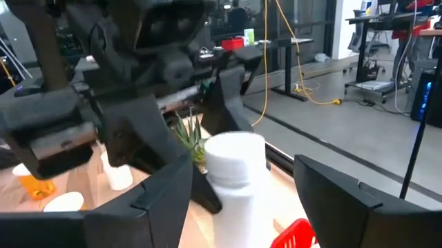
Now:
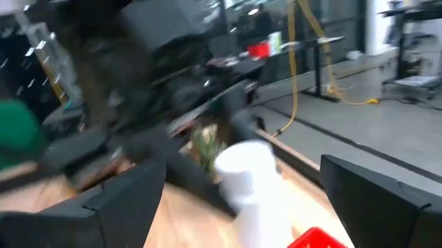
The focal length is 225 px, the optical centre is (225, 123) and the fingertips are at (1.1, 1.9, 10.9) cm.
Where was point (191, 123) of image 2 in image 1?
[178, 105]
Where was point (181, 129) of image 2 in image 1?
[168, 109]
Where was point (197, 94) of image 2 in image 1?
[190, 73]
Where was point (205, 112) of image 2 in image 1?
[196, 95]
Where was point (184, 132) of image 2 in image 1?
[169, 114]
